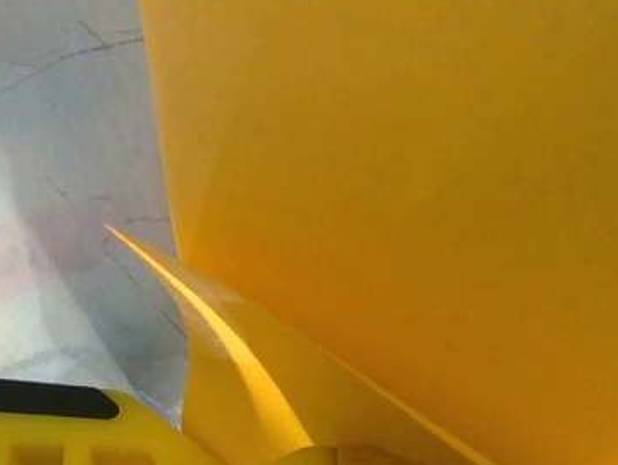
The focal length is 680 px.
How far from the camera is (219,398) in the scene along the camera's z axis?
0.109m

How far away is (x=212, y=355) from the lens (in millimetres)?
107

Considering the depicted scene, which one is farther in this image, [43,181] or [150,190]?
[43,181]

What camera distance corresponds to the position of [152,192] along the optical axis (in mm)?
108

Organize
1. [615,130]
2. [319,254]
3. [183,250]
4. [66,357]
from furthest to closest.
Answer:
[66,357] > [183,250] > [319,254] > [615,130]

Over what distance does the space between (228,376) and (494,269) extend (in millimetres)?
55

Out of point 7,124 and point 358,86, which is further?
point 7,124

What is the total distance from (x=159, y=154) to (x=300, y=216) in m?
0.031

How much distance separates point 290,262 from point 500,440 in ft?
0.108

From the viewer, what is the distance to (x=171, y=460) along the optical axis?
106mm

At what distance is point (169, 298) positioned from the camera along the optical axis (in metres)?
0.115

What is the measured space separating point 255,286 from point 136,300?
4.0 cm

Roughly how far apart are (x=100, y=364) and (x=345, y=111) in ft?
0.328

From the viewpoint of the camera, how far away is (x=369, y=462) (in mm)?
84

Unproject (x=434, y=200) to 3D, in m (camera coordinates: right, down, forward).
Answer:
(0.012, -0.003, 0.066)

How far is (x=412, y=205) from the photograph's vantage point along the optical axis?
69mm

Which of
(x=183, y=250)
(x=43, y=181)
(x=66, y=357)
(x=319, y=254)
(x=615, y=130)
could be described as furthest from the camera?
(x=66, y=357)

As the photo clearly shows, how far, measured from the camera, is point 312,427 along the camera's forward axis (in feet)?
0.306

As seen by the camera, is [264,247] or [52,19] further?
[52,19]

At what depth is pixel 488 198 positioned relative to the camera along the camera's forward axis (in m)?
0.062

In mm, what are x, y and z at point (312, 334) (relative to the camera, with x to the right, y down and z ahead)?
(0, 13, 87)

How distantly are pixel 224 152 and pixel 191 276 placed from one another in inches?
0.95

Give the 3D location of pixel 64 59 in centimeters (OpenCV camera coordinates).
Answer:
(-4.1, -2.9, 11.4)
